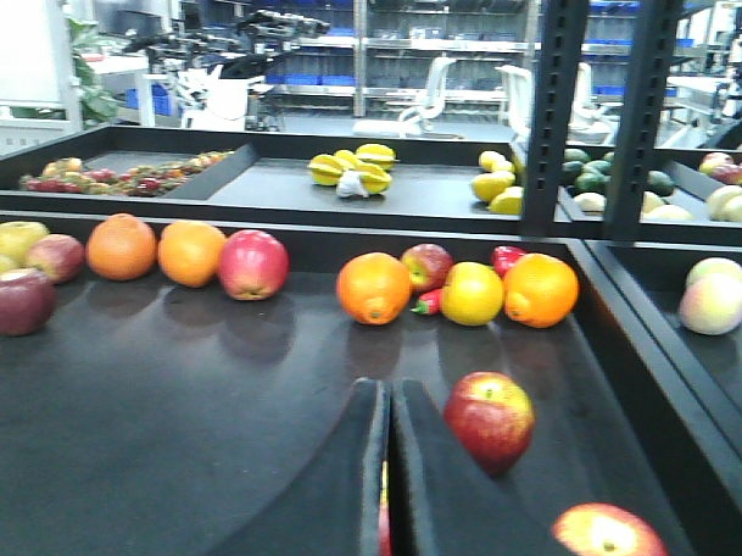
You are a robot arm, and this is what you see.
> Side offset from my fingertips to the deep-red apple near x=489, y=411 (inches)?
3 inches right
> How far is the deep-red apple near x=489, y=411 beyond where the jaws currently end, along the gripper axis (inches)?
12 inches
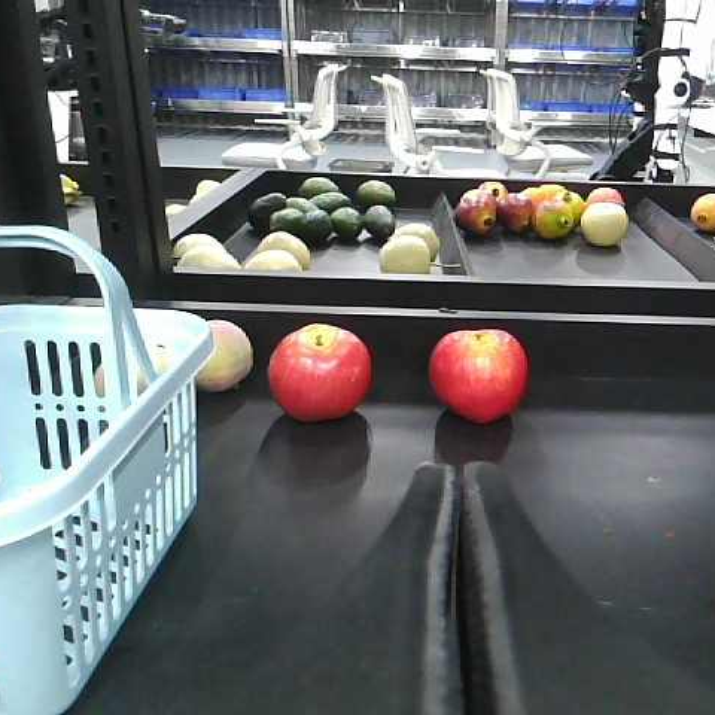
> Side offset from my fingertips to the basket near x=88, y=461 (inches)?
7 inches left
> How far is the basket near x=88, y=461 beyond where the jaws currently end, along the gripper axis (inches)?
9 inches
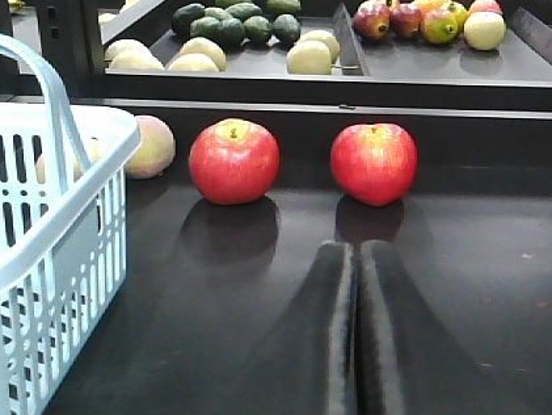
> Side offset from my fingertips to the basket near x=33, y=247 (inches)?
7 inches left
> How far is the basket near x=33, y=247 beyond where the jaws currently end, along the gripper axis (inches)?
9 inches
